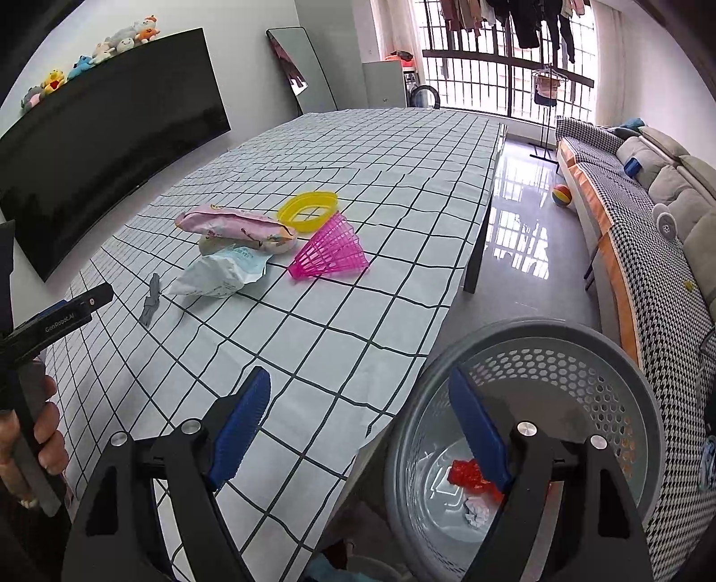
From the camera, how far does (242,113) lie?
1.445 meters

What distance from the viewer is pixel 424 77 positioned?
2.544m

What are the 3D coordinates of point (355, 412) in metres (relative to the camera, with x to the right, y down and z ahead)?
(-0.002, 0.068, 0.163)

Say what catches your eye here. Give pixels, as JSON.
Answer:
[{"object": "grey perforated bin", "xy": [627, 384]}]

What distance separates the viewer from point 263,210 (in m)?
0.372

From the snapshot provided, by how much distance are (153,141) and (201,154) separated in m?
0.383

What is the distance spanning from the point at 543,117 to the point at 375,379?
3.881m

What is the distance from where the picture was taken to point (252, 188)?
44.4 cm

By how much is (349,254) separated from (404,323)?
79 mm

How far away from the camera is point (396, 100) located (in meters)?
1.806

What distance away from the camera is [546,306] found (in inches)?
41.58

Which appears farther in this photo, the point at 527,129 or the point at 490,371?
the point at 527,129

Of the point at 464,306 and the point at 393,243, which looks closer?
the point at 393,243

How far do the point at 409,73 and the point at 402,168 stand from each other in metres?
3.338

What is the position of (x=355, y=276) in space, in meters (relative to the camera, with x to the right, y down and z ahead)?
(-0.003, -0.024, 0.247)

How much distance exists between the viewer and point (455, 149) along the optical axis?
451 mm

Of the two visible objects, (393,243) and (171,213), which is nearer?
(393,243)

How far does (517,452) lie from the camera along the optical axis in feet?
0.200
